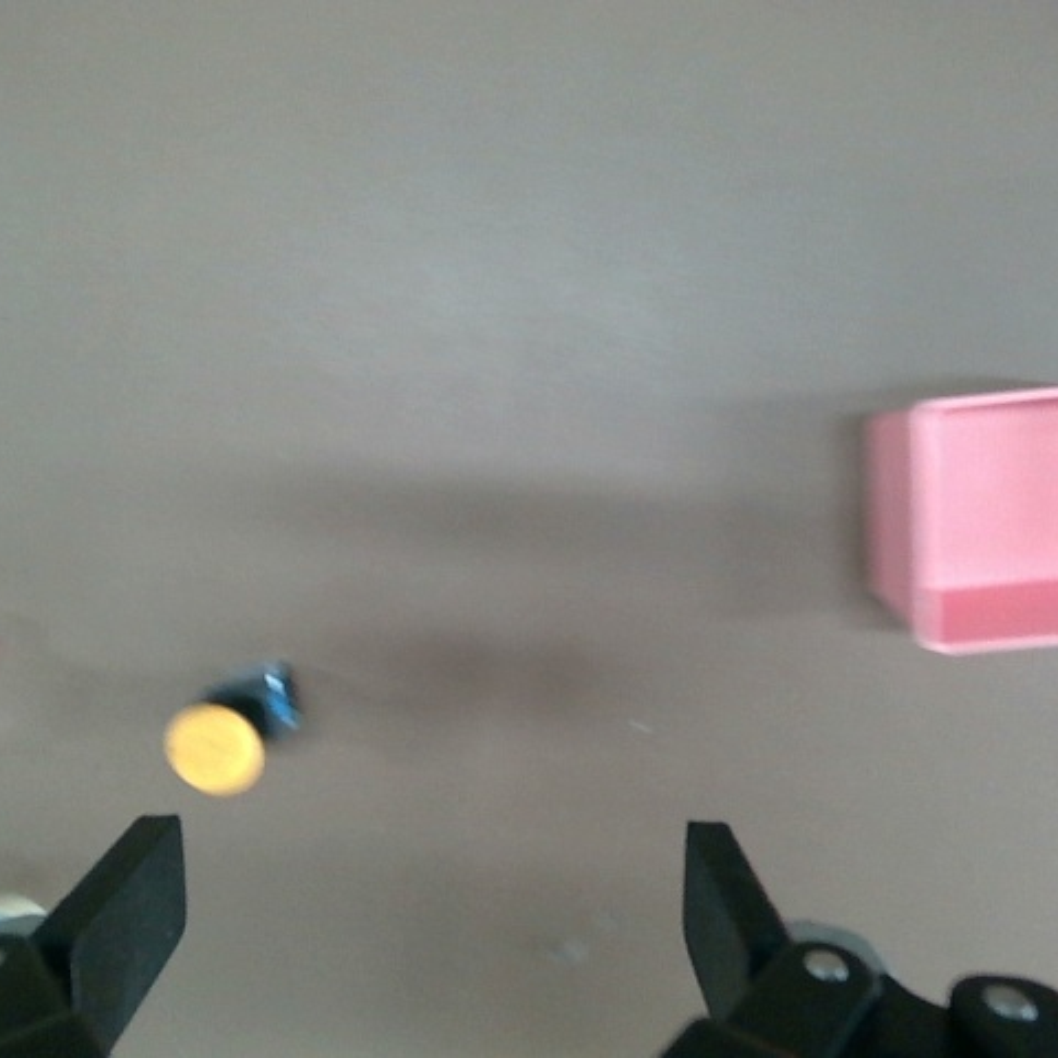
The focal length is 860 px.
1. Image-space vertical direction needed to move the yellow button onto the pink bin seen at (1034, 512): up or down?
Up.
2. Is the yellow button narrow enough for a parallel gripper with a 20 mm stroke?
No.
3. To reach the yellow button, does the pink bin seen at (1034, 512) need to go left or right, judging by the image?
Left.
